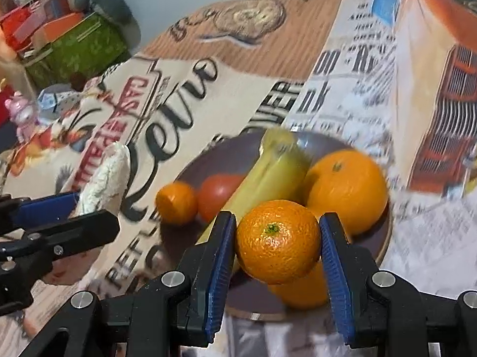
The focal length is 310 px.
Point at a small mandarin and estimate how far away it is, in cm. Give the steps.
Position in the image: (277, 240)
Edge pixels: (237, 251), (320, 236)
Apparent size = √((320 - 237)² + (251 - 236)²) = 84 px
True size ≈ 3.0 cm
Distance from the camera = focal length · true size / apparent size = 310 · 3.0 / 84 = 11.1 cm
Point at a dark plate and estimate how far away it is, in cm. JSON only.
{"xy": [224, 161], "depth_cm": 30.1}
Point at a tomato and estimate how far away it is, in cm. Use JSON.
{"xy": [219, 194], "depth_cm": 22.9}
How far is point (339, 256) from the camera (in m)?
0.090
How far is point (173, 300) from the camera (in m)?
0.070
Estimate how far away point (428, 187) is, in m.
0.245
